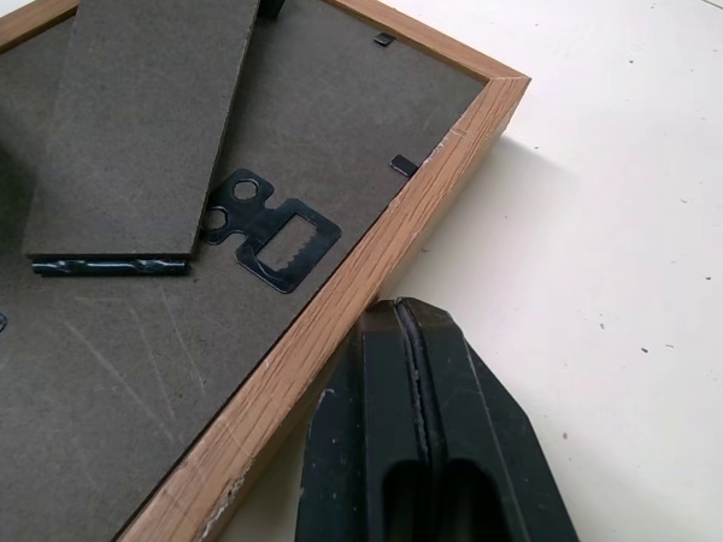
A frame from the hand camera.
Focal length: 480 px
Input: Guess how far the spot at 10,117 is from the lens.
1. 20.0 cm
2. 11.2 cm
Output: 2
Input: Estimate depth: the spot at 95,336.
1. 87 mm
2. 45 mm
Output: 1
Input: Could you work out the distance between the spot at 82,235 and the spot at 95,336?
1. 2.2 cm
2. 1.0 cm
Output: 1
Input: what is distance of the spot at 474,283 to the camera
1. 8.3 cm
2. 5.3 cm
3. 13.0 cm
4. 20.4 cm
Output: 3
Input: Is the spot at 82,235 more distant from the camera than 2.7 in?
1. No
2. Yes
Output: 2
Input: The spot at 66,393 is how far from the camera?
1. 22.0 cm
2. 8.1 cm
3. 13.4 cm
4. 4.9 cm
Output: 2
